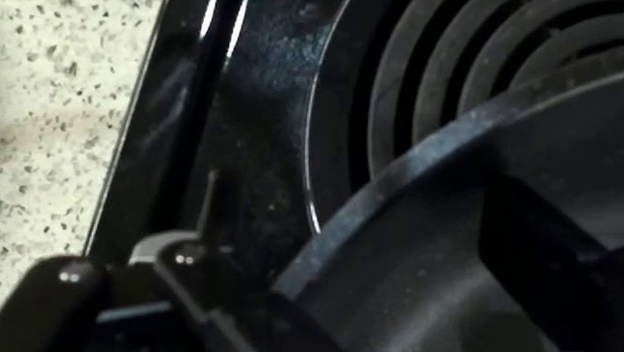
**Would the spot at pixel [266, 139] be farther from the viewpoint than the pale speckled desk at [53, 32]? Yes or no?**
no

**How far would I have to move to get from the spot at pixel [238, 27] to the pale speckled desk at [53, 32] in a straight line? No need to be exact. Tell me briefly.**
Around 9 cm, point to point.

**How far away from the viewer does the spot at pixel [486, 67] sit? No need to be exact. Tell me briefly.**
Approximately 21 cm.

**How far from the camera would you say the spot at pixel [577, 35] is? No need to be exact. Tell me briefly.**
Somewhere near 21 cm.

